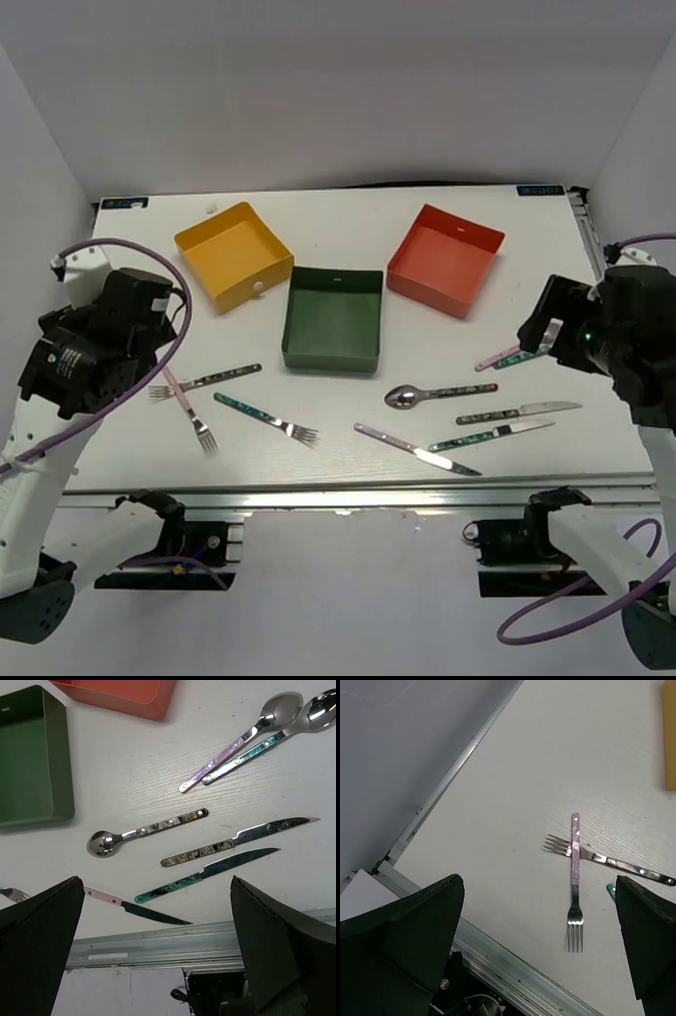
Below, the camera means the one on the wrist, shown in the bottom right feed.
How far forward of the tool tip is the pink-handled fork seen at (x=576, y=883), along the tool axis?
152 mm
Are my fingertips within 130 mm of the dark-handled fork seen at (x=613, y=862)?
nope
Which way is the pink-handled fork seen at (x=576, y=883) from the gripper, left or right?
right
